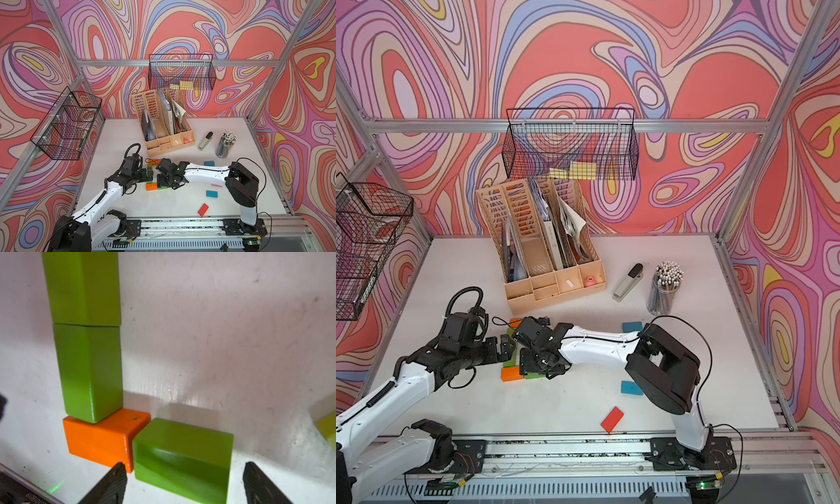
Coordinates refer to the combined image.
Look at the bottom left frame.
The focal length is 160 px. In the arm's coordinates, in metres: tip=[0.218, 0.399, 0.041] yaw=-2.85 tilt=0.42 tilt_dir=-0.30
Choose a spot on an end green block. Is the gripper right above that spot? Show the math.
End green block: pixel (183, 447)
Where the gripper would land: (189, 470)
Offset right in the image ≈ -0.006 m
Offset up in the image ≈ 0.009 m
Image right, in the arm's axes = (cos(yaw), sin(yaw)) = (cos(-2.85), sin(-2.85)) = (-0.958, -0.287)
Image up, in the arm's axes = (-sin(yaw), cos(yaw)) = (0.287, -0.958)
Move = offset right · image right + offset up · image up = -0.006 · (-0.958, -0.287) + 0.009 · (0.287, -0.958) = (0.008, -0.007) m
Goal = tip + move = (0.218, 0.399) + (0.008, -0.007) = (0.226, 0.392) m
Distance to move = √(0.008² + (-0.007)²) = 0.011 m
Lined up (within 0.02 m)? 0.011 < 0.02, so yes
